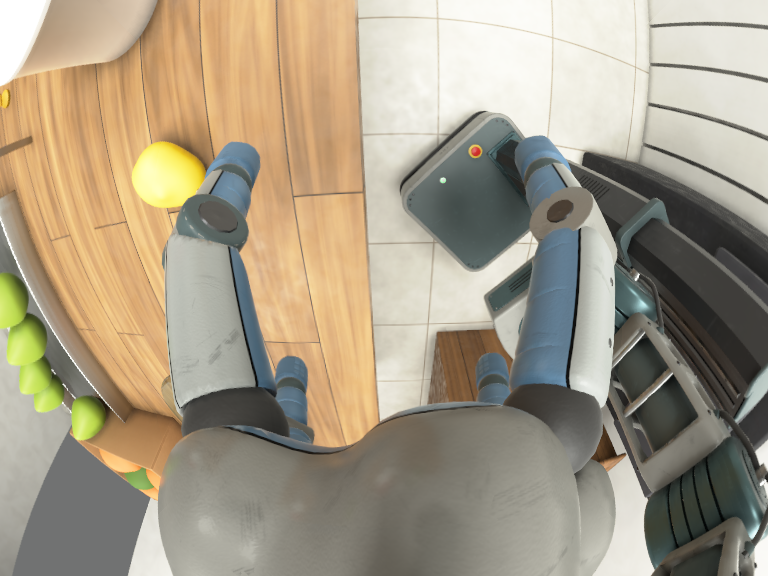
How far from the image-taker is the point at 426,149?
1157mm

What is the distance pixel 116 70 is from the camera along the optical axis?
0.888 feet

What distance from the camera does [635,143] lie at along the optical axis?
3.429 feet

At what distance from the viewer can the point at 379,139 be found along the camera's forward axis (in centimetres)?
113.5

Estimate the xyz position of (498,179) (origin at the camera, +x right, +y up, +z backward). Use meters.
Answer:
(0.404, 0.383, -0.979)

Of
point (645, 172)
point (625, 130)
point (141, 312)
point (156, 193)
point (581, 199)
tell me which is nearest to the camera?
point (581, 199)

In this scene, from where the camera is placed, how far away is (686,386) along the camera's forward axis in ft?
0.480

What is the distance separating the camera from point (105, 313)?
56.3 centimetres

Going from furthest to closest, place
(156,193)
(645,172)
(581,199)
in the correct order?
1. (645,172)
2. (156,193)
3. (581,199)

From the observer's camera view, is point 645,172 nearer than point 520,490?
No

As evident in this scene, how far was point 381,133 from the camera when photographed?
1.121m

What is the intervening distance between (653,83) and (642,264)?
141.1 centimetres

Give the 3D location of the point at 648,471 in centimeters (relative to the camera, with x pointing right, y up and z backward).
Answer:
(21.2, -14.7, -14.6)

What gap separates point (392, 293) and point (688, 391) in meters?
1.436

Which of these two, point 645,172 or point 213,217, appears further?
point 645,172

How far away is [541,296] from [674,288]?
1.358ft

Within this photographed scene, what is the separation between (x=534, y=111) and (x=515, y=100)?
0.327 ft

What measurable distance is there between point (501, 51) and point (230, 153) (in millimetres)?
1310

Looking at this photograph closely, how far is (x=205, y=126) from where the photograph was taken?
0.354m

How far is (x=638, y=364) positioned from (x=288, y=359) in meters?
0.303

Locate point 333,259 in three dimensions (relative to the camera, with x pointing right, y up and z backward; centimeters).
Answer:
(-8.1, 4.6, -48.5)

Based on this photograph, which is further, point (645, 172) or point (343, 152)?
point (645, 172)

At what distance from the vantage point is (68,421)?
3222 mm
